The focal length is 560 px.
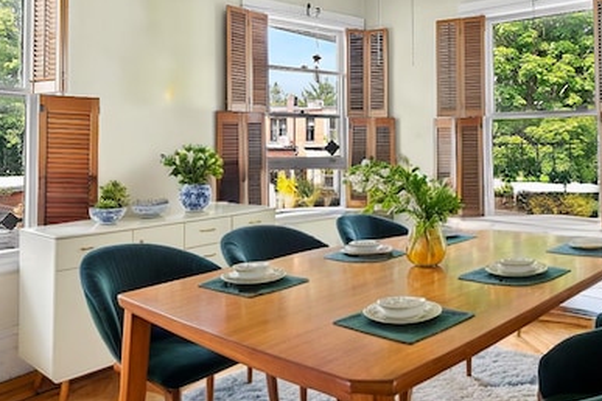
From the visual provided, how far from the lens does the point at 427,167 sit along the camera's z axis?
15.8 ft

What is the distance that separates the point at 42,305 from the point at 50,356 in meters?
0.25

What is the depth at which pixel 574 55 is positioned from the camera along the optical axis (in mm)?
4006

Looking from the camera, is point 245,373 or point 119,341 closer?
point 119,341

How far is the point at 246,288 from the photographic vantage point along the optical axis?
6.19ft

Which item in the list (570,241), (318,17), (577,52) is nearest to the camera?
(570,241)

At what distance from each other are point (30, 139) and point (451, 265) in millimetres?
2439

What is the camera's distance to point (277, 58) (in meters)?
4.62

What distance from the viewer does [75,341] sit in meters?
2.92

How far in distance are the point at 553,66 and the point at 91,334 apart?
3.64 metres

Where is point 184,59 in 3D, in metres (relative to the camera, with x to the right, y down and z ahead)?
(-0.81, -0.99, 3.94)

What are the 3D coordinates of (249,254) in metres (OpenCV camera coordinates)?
(-0.23, 0.24, 2.65)

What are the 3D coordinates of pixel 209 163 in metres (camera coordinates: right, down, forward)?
(-0.58, -0.24, 3.63)

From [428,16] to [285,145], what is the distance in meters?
1.67

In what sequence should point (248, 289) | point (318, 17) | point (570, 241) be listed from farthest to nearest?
point (318, 17) > point (570, 241) > point (248, 289)

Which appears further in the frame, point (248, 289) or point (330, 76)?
point (330, 76)

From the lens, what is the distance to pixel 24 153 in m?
3.27

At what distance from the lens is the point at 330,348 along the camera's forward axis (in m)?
1.30

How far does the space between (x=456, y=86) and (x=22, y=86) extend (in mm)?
3070

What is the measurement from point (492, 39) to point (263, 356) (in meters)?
3.87

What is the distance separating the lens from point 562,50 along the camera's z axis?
160 inches

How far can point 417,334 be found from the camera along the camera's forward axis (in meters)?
1.36

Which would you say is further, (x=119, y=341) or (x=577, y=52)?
(x=577, y=52)
